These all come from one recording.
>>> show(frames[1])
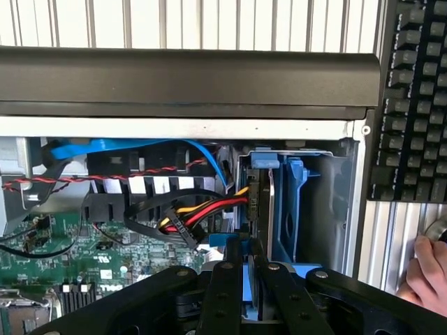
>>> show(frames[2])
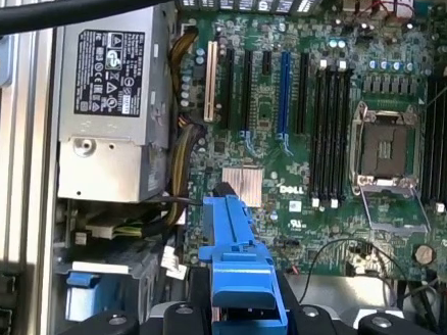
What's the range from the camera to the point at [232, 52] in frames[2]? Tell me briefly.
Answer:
Estimated at 0.440m.
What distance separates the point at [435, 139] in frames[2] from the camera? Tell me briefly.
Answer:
About 0.454m from the camera.
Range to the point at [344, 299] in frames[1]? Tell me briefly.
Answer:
The camera is 0.092m from the point at [344, 299] in frames[1].
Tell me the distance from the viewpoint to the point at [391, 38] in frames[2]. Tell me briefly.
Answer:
It's roughly 0.451m from the lens.
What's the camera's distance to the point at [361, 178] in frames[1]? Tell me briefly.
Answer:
0.160m from the camera.
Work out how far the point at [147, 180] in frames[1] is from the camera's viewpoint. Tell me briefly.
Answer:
About 0.230m.
